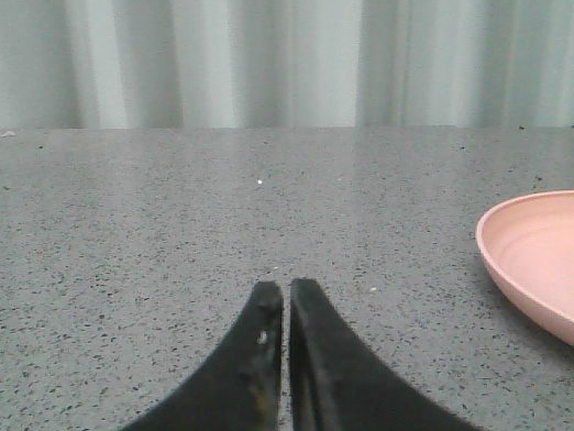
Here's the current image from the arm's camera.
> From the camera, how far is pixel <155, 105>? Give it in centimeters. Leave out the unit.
71.2
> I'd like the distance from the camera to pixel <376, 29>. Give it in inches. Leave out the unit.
26.1
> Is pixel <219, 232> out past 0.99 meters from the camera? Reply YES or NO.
NO
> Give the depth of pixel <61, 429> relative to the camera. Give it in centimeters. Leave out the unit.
22.9
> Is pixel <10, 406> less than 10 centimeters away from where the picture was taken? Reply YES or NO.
NO
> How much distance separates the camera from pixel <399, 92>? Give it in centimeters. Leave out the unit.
69.1
